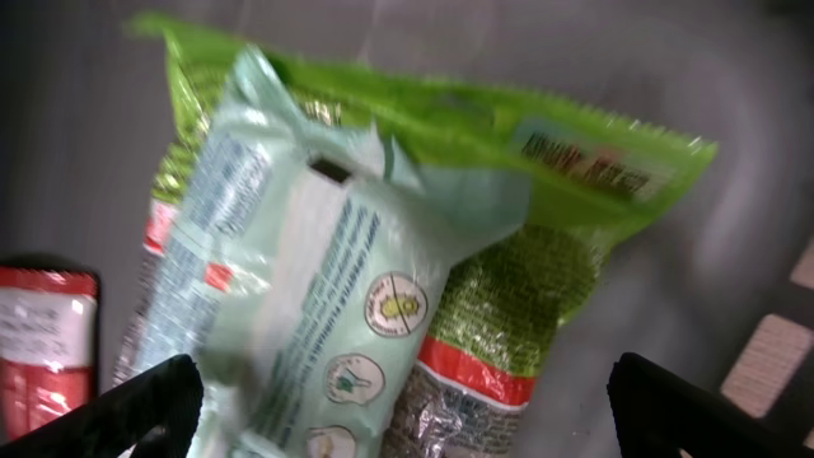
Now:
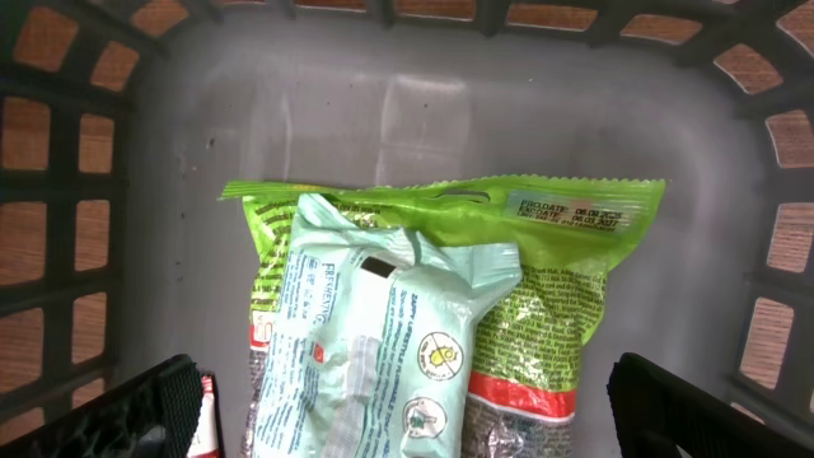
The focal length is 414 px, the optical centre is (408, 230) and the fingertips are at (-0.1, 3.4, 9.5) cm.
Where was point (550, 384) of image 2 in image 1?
[510, 365]
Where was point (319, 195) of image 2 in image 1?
[265, 58]
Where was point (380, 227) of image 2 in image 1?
[344, 125]
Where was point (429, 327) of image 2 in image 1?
[389, 264]
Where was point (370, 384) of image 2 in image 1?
[291, 324]
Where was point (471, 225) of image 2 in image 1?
[460, 154]
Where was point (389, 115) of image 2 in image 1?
out of view
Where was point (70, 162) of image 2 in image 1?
out of view
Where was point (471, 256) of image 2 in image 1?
[461, 184]
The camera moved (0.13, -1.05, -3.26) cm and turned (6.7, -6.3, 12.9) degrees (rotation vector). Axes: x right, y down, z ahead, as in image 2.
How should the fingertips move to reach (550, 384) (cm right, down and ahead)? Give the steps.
Same point in image 1: (510, 365)
Lens distortion: small
Corrected for the turn = (510, 365) rotated by (-6.7, 6.3, -12.9) degrees = (601, 393)
Shift in x = 601 − 550 = 51 px
Pixels from centre = 601 − 408 = 193 px
Depth = (focal length × move right − pixels from centre × move ahead) ÷ shift = (414 × 0.13 − 193 × (-3.26)) ÷ 51 = (53.82 − (-629.18)) ÷ 51 = 683 ÷ 51 = 13.4 cm
Right of the camera = (x − centre x) × depth ÷ focal length = (550 − 408) × 13.4 ÷ 414 = 4.6 cm
Down from the camera = (y − centre y) × depth ÷ focal length = (384 − 230) × 13.4 ÷ 414 = 5.0 cm
From the fingertips = (right, down, depth) − fingertips = (4.6, 5.0, 13.4) − (-0.1, 3.4, 9.5) = (4.7, 1.6, 3.9) cm
Would the fingertips close on that exact spot? no
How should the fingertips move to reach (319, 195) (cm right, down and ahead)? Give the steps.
Same point in image 1: (265, 58)
Lens distortion: small
Corrected for the turn = (265, 58) rotated by (-6.7, 6.3, -12.9) degrees = (291, 145)
Shift in y = 145 − 195 = -50 px
Pixels from centre = 145 − 230 = -85 px
Depth = (focal length × move down − pixels from centre × move ahead) ÷ shift = (414 × (-1.05) − (-85) × (-3.26)) ÷ (-50) = (-434.7 − 277.1) ÷ (-50) = -711.8 ÷ (-50) = 14.2 cm
Right of the camera = (x − centre x) × depth ÷ focal length = (319 − 408) × 14.2 ÷ 414 = -3.1 cm
Down from the camera = (y − centre y) × depth ÷ focal length = (195 − 230) × 14.2 ÷ 414 = -1.2 cm
From the fingertips = (right, down, depth) − fingertips = (-3.1, -1.2, 14.2) − (-0.1, 3.4, 9.5) = (-3.0, -4.6, 4.7) cm
Would the fingertips close on that exact spot? no
